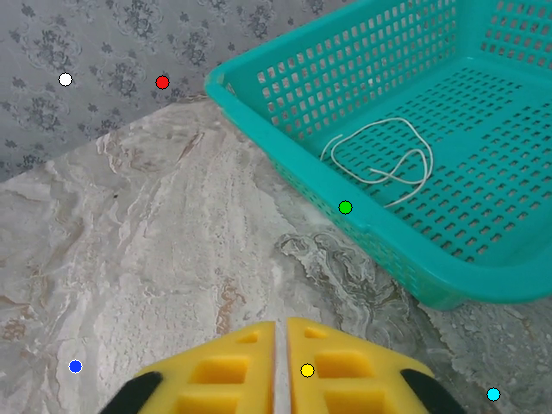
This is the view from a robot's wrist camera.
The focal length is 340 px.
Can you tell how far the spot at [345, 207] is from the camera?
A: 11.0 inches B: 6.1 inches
B
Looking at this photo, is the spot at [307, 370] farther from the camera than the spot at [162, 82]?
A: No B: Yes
A
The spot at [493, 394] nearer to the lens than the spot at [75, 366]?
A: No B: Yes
B
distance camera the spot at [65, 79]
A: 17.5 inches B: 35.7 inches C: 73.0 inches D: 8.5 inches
A
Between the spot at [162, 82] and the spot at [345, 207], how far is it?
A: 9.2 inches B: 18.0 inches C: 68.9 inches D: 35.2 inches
B
